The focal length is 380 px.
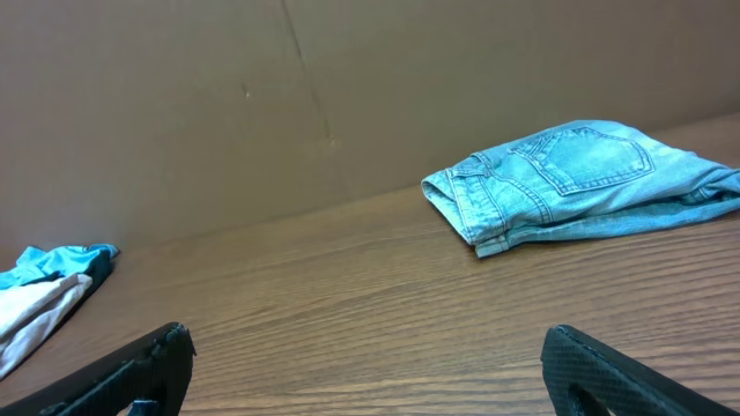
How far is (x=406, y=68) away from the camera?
540 mm

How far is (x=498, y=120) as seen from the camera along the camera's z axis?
569mm

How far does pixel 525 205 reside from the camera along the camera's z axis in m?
0.38

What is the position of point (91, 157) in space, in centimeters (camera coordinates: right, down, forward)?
(-47.8, -8.5, 64.7)

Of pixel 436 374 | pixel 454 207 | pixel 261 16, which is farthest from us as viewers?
pixel 261 16

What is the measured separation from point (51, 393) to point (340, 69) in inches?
21.17

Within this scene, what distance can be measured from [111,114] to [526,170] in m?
0.63

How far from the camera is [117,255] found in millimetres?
747

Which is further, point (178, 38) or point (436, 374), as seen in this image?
point (178, 38)

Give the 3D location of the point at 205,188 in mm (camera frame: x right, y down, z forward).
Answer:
(-285, -31, 662)

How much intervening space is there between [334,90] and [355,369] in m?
0.40

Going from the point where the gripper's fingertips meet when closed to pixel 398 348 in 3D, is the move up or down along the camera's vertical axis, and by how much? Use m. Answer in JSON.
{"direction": "down", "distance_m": 0.092}

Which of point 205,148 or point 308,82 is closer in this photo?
point 308,82

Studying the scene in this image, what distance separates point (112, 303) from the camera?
0.57 m

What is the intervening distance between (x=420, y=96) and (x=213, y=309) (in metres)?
0.41

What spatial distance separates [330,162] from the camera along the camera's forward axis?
62.1cm

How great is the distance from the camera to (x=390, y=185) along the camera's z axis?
0.64m

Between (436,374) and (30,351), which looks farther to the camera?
(30,351)

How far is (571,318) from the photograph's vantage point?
308mm

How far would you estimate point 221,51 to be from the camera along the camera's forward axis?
542 mm

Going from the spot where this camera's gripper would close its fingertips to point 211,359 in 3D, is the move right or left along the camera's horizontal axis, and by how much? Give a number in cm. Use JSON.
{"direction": "left", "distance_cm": 16.2}

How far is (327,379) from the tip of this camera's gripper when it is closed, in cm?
25.9

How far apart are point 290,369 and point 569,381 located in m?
0.31

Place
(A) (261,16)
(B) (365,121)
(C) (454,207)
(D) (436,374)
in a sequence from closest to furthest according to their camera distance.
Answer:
1. (D) (436,374)
2. (C) (454,207)
3. (A) (261,16)
4. (B) (365,121)

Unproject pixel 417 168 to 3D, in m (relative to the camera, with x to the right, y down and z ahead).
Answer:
(0.084, -0.063, 0.616)

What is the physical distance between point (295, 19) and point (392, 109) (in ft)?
0.61

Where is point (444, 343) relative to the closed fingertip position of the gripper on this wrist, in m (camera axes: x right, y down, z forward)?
(0.067, 0.084, 0.228)
